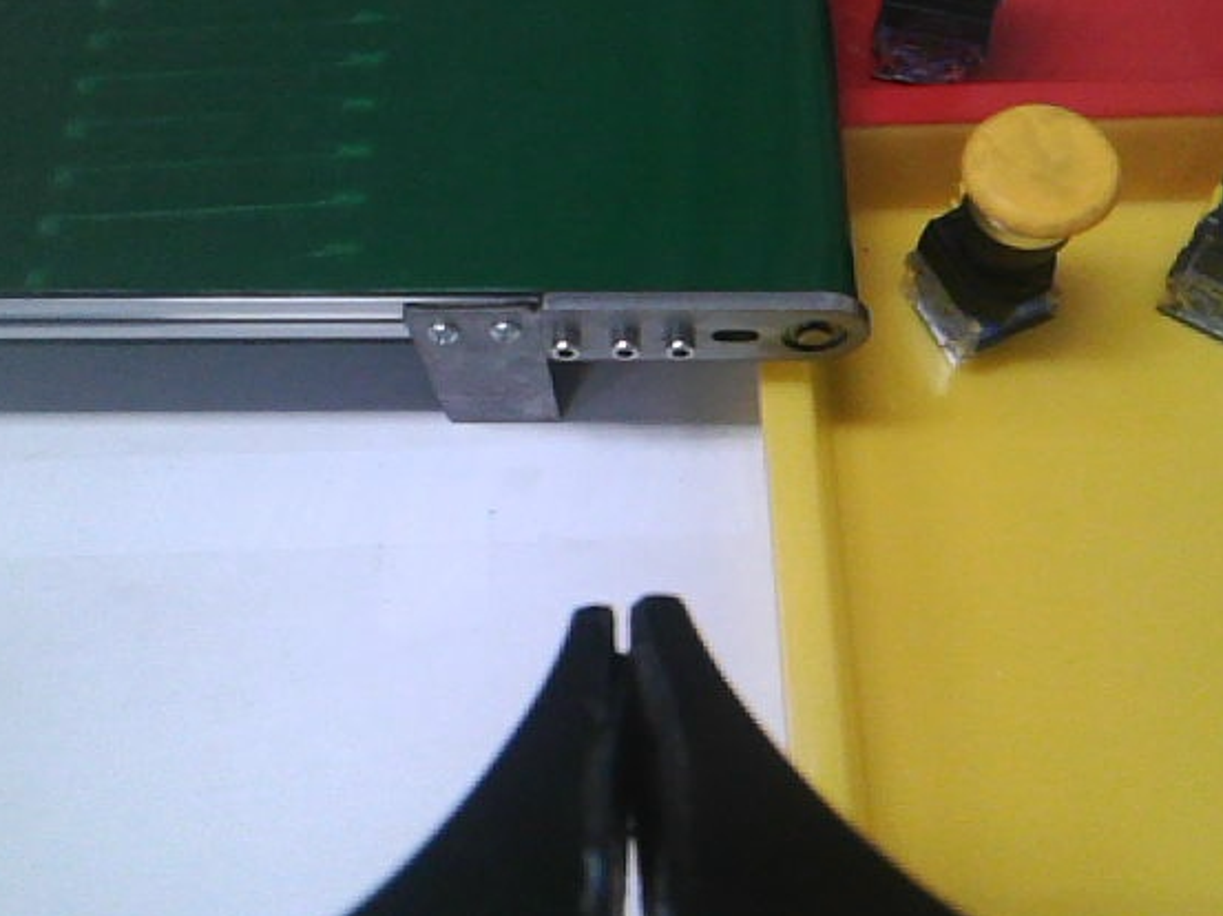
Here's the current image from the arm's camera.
Q1. Tell me if the yellow button seen at <1040, 171> is wider than 2 cm. Return JSON.
A1. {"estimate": true}

Q2. Could you estimate how far the yellow button seen at <1040, 171> is from the camera in cm? Return JSON.
A2. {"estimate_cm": 26.5}

Q3. The yellow tray seen at <1056, 549> from the yellow button seen at <1040, 171>, distance in cm? Return JSON.
A3. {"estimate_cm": 10.6}

